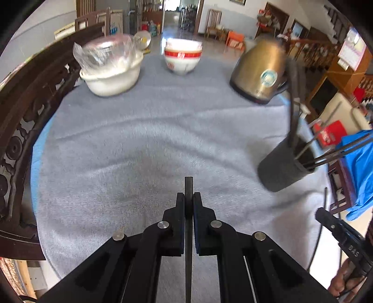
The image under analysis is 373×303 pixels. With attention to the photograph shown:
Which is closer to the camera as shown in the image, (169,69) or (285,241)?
(285,241)

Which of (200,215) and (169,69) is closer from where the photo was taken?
(200,215)

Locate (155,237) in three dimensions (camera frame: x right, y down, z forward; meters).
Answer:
(-0.017, 0.042, 0.068)

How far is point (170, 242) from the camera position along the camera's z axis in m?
0.070

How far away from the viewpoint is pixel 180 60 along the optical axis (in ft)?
1.124

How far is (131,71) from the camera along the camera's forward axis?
0.938 feet

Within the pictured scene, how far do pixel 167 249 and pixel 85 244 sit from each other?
0.193 m

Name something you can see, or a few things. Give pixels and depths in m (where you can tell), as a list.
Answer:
- red-banded bowl [183,58]: 0.337 m
- dark utensil holder [283,170]: 0.192 m
- brass-coloured kettle [261,72]: 0.298 m
- grey tablecloth [140,144]: 0.259 m
- white basin [112,74]: 0.249 m
- dark chopstick [188,186]

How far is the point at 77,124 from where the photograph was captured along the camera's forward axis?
264mm

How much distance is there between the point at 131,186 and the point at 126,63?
27.3cm

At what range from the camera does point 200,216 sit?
89 millimetres

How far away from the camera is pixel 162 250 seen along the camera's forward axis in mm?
68

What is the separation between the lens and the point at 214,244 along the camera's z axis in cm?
6.7

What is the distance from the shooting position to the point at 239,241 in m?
0.063

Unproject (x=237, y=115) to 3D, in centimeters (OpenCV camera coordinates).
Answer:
(13.2, -11.6, 33.9)

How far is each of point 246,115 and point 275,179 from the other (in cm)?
20.1

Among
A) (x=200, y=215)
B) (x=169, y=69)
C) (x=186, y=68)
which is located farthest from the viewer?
(x=169, y=69)

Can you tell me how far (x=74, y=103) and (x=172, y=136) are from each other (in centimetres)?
31.6
